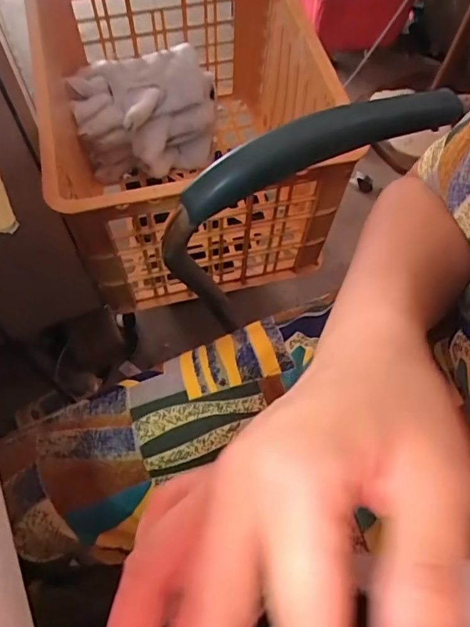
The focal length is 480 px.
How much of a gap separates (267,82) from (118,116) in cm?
28.0

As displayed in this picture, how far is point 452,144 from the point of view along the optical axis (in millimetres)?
280

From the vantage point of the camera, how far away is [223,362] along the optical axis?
1.333 feet

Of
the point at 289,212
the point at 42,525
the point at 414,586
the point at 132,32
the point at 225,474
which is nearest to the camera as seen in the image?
the point at 414,586

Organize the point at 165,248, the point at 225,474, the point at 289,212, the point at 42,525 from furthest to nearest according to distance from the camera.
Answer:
the point at 289,212, the point at 165,248, the point at 42,525, the point at 225,474

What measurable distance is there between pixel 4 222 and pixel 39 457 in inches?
7.85

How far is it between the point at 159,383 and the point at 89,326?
57.4cm

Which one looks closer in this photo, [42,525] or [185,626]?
[185,626]

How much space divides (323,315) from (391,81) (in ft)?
3.481

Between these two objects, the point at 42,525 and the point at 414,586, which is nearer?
the point at 414,586

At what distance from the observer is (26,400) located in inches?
34.75

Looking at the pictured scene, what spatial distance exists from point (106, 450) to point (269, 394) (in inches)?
5.30

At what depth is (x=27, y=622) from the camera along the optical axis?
20.5 centimetres

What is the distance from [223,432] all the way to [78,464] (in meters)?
0.113

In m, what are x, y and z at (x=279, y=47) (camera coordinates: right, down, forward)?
(0.069, -0.419, 0.752)

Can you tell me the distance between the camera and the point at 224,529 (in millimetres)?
136

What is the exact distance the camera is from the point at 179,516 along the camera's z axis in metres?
0.157

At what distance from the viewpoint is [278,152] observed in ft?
1.235

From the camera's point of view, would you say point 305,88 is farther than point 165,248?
Yes

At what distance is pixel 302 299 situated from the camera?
3.467 feet

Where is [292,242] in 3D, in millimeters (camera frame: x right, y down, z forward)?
(86, -106, 722)

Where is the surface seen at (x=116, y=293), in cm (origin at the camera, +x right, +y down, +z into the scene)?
(-17.7, -3.0, 70.9)

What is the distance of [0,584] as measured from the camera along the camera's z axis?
0.203 meters
